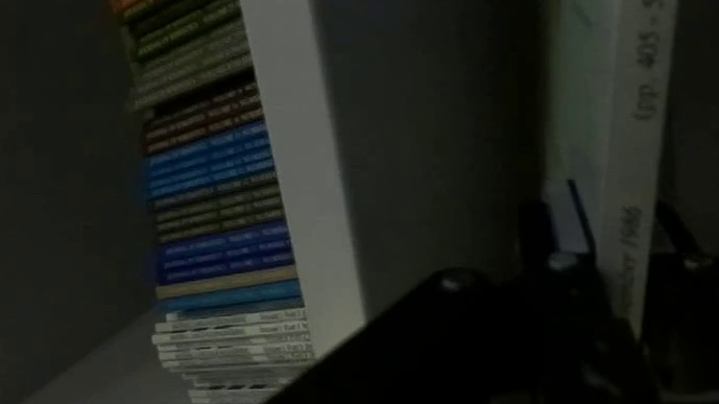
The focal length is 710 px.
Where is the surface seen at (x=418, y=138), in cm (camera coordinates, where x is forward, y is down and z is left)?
(22.8, -2.1, -1.9)

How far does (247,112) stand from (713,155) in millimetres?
286

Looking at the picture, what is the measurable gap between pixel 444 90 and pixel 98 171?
47.4cm

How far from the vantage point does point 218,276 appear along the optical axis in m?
0.449

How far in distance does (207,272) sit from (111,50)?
27.3 cm

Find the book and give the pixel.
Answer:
(614,32)

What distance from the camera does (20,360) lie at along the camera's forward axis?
0.612m

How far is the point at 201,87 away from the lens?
1.355 feet

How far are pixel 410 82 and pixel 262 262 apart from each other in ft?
0.740

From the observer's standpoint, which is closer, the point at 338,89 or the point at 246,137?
the point at 338,89

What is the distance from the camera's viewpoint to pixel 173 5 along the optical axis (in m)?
0.406

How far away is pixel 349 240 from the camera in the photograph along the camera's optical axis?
8.21 inches

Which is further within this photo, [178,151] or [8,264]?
[8,264]

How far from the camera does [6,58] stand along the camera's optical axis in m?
0.565

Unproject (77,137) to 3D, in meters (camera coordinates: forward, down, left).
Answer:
(0.621, -0.055, 0.228)

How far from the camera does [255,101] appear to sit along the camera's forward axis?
387 mm

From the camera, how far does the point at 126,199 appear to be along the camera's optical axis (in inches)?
26.28
